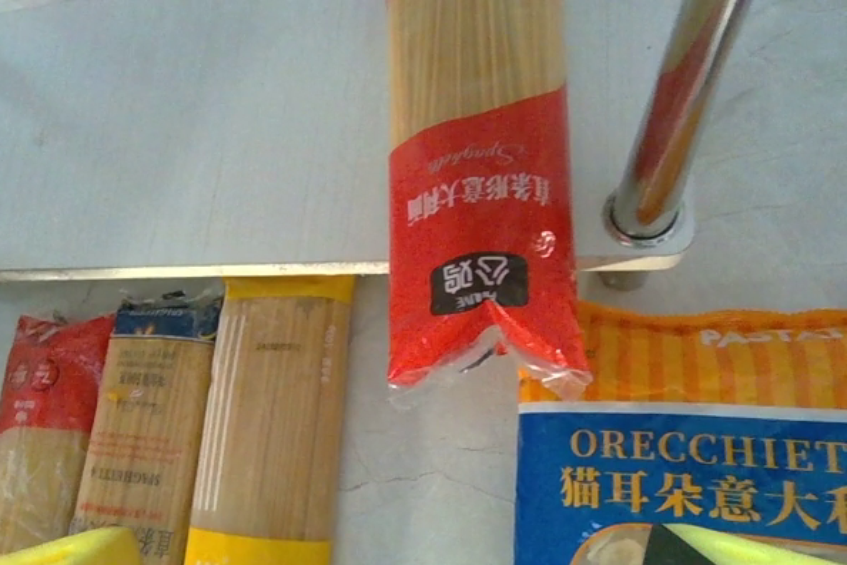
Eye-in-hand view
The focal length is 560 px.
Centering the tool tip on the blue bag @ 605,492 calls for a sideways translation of 87mm to the right.
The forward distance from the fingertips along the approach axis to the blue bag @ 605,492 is 109mm.
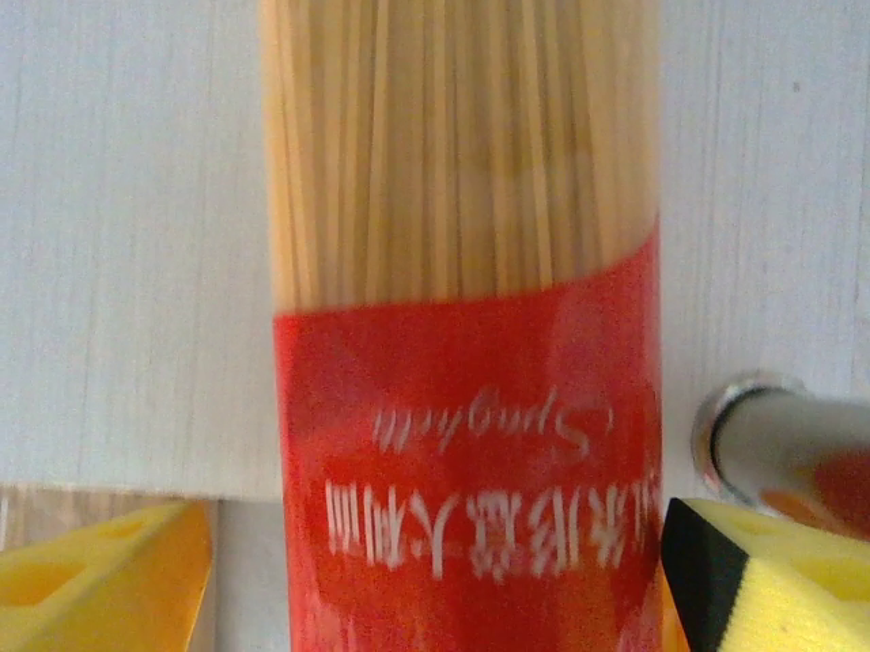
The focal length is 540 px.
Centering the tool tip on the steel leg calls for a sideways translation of 65mm to the right.
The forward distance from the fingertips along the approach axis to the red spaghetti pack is 10mm.
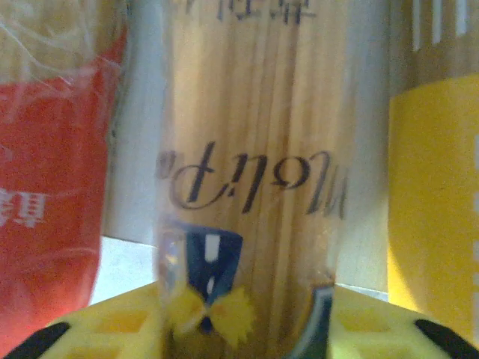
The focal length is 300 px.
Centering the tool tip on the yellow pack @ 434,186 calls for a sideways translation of 54mm to the right.
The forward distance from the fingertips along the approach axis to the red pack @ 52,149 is 24mm.
